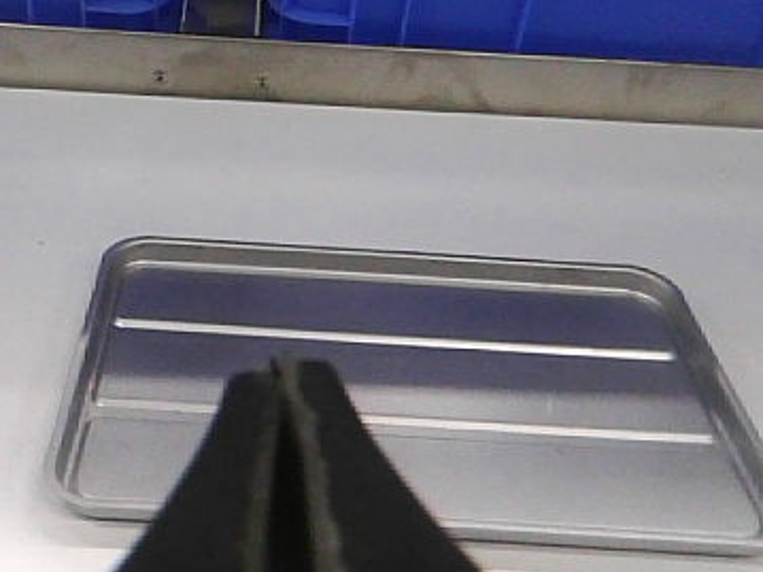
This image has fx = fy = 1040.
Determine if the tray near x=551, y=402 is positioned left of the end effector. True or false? False
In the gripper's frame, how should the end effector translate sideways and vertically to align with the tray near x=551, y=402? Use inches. 3.9 in to the right, then 5.6 in down
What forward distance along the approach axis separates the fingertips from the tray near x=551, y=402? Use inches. 8.9 in
